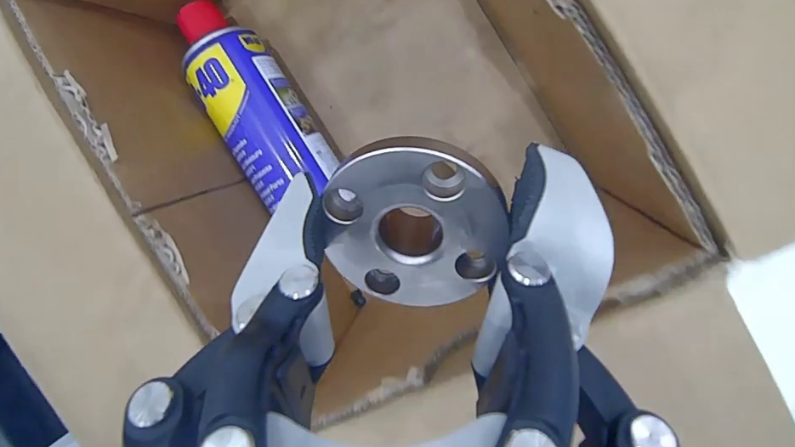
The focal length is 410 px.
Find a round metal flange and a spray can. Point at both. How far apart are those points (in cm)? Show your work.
Round metal flange: at (417, 223), depth ≈ 11.6 cm
Spray can: at (239, 83), depth ≈ 28.4 cm
Gap in the image plane ≈ 14.0 cm
Depth gap = 28.4 - 11.6 = 16.8 cm
Total distance = √(gap in the image plane² + depth gap²) = √(14.0² + 16.8²) = 21.9 cm
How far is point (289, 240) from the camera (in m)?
0.10
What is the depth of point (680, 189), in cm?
15.6
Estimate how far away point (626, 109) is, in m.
0.16
